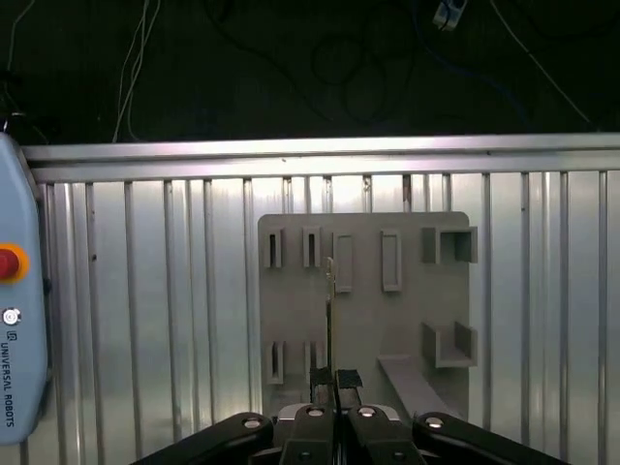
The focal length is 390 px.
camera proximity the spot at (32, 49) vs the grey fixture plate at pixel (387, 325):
the grey fixture plate at pixel (387, 325)
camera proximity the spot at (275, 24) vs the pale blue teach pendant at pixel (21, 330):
the pale blue teach pendant at pixel (21, 330)
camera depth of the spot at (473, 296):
38.6 centimeters
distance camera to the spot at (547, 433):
38.9 centimeters
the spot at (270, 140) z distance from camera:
38.1 centimeters
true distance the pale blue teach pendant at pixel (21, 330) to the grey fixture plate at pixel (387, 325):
34.6 centimeters
